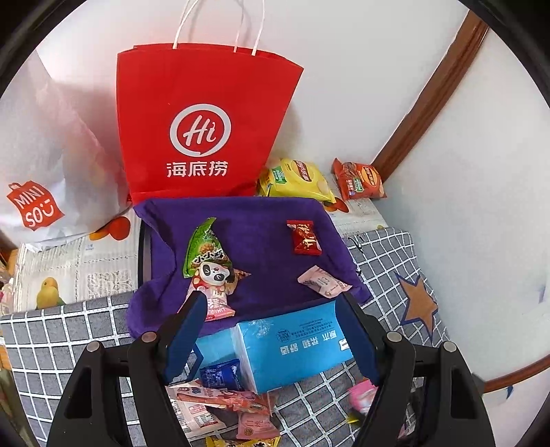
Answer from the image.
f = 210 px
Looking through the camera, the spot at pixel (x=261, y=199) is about 38 cm away.
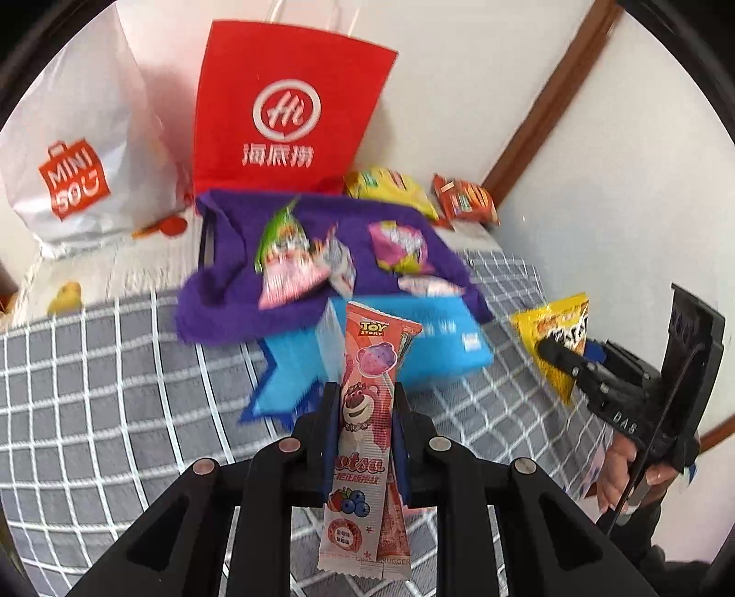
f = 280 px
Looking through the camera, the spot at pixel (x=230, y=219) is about 32 cm away.
